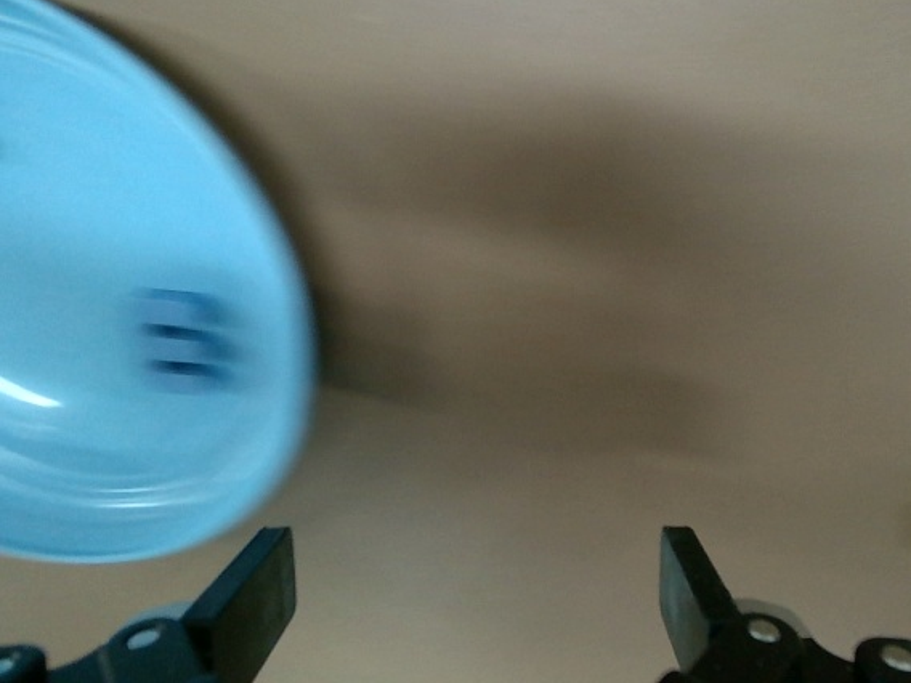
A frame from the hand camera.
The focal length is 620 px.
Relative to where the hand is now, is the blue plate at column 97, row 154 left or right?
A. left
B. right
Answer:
A
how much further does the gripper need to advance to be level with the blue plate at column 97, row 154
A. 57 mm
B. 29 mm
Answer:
B
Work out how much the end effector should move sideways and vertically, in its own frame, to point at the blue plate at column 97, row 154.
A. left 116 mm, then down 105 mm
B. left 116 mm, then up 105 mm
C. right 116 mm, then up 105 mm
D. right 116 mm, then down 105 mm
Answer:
B
